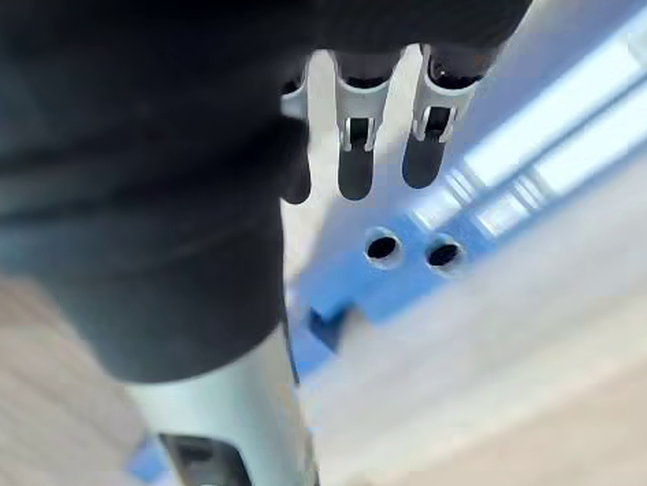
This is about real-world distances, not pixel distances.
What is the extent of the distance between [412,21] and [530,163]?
0.228 meters

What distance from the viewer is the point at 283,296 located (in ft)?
0.233

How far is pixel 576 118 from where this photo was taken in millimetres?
258

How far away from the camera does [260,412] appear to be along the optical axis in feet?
0.220

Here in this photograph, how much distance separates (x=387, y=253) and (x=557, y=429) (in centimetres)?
16.2

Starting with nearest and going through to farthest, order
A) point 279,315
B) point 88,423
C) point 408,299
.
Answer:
point 279,315 < point 408,299 < point 88,423

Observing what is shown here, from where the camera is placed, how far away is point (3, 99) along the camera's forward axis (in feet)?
0.145

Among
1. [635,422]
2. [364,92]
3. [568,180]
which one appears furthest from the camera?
[568,180]

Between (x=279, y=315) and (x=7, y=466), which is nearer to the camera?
(x=279, y=315)

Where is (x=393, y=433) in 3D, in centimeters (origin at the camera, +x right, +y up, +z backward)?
(4.0, -11.0, -23.0)

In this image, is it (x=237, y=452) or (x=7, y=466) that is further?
(x=7, y=466)

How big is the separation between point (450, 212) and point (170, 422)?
0.259m

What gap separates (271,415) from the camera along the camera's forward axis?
69mm

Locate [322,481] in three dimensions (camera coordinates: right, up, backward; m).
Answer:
(-0.001, -0.149, -0.246)

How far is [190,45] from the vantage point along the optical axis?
0.160 feet

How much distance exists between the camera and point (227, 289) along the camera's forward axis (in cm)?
5.9

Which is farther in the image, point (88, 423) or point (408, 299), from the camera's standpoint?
point (88, 423)

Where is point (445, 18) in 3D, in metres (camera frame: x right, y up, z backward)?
(0.020, 0.037, -0.075)

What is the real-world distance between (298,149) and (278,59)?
0.042 feet

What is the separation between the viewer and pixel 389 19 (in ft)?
0.242

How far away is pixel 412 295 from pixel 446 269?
33 mm

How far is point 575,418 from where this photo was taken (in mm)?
181

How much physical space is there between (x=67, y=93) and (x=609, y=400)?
0.215 meters
